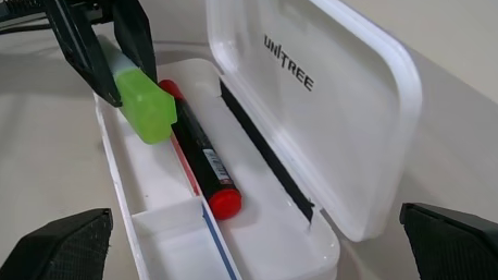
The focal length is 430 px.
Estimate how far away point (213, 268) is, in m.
0.20
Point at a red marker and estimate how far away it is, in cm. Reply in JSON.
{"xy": [224, 198], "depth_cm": 20.5}
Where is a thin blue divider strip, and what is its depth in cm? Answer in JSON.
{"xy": [216, 240], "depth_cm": 20.1}
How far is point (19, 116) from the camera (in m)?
0.30
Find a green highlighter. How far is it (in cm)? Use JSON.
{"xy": [149, 111], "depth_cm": 21.2}
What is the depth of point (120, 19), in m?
0.24
